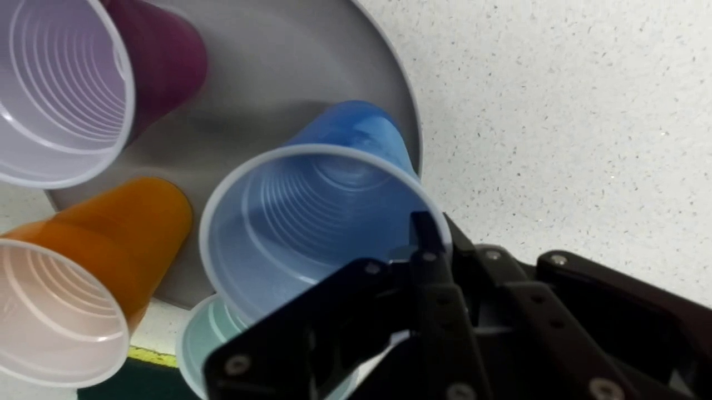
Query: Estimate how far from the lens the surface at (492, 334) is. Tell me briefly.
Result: The surface at (492, 334) sits 9.6 centimetres from the camera.
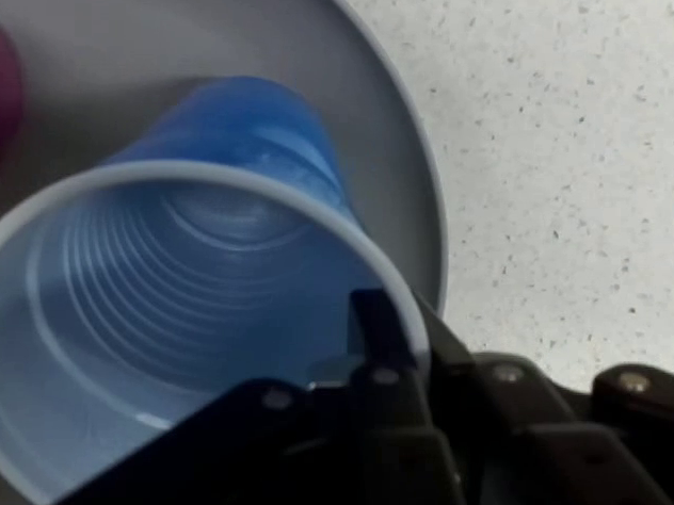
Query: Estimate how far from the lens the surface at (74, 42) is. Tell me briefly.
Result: The surface at (74, 42) sits 24.4 centimetres from the camera.
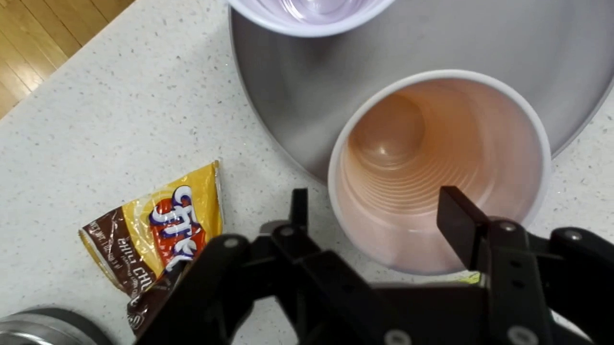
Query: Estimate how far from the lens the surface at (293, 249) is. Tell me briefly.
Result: The surface at (293, 249) sits 11.2 centimetres from the camera.
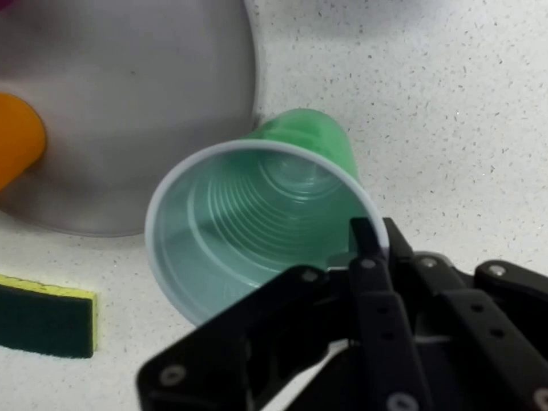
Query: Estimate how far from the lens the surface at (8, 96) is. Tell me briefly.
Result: The surface at (8, 96) sits 29.7 centimetres from the camera.
